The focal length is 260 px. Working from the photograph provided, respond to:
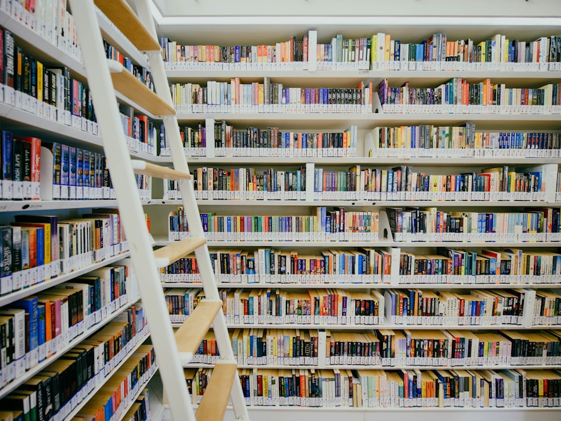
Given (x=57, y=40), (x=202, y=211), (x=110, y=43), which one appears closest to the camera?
(x=57, y=40)

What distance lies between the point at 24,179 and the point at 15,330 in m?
0.58

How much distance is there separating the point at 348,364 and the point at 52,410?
1.97m

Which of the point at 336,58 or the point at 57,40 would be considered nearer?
the point at 57,40

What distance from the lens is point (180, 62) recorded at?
83.1 inches

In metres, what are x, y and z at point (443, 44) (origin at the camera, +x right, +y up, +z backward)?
(1.30, 1.32, -2.12)

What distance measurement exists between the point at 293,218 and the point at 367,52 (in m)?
1.46

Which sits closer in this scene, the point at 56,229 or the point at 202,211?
the point at 56,229

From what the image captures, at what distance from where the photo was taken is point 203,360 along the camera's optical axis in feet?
7.26

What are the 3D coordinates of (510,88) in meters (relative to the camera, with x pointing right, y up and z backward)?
(2.05, 1.09, -2.39)

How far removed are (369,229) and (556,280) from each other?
1.60 meters

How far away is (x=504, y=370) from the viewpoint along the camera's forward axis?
2352mm

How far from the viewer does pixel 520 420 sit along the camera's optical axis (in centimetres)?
229

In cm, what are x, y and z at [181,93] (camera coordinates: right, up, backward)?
(-82, 96, -214)

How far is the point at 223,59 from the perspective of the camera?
214cm

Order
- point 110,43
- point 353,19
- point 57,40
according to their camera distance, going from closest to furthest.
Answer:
point 57,40, point 110,43, point 353,19

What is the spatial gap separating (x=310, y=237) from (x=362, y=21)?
5.71ft

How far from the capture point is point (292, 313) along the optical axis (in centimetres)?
224

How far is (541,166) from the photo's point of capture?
220cm

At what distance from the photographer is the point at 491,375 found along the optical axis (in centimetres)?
227

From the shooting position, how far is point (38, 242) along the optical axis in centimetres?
108

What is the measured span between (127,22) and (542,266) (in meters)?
3.26

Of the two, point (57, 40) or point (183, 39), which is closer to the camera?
point (57, 40)
